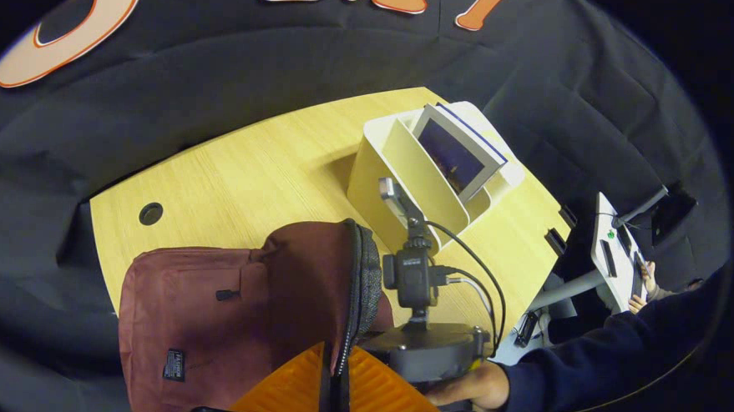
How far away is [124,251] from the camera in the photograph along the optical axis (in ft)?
1.165

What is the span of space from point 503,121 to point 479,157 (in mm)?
1104

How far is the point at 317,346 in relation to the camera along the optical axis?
0.384ft

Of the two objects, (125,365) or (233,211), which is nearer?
(125,365)

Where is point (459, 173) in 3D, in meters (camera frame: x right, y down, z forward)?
(0.160, -0.066, 0.441)

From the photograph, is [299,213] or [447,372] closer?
[447,372]

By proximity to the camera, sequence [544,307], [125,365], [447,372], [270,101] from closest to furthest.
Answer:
[447,372] < [125,365] < [270,101] < [544,307]

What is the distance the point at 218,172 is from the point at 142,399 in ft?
1.693

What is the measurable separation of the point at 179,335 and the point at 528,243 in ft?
2.598

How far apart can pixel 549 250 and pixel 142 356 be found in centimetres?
95.1

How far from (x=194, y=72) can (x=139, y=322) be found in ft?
1.517

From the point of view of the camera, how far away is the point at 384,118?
0.439 metres

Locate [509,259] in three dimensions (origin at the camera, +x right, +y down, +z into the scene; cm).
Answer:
(35.5, 13.3, 57.8)

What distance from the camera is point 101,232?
355 mm

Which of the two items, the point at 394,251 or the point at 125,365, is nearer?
the point at 125,365

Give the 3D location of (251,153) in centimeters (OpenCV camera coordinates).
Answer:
(-25.9, -14.5, 56.8)

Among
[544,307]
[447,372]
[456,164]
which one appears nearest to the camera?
[447,372]

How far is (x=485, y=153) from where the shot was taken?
38.2 cm

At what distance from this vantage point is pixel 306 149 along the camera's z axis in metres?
0.614

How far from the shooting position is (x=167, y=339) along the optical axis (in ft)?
0.787

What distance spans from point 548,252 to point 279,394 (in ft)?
2.613

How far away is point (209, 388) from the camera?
212 mm

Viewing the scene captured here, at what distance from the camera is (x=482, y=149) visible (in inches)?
15.08
